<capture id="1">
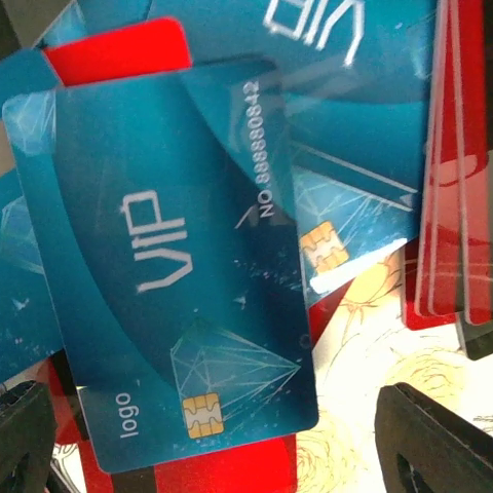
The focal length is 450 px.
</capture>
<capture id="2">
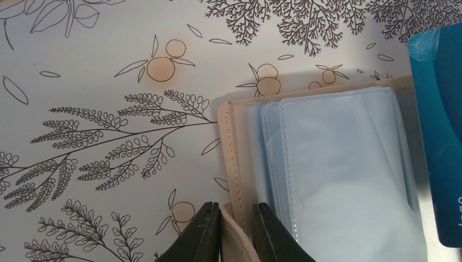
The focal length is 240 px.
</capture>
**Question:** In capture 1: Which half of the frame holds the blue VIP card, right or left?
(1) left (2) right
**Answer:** (1)

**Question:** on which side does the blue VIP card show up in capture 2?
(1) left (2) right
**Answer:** (2)

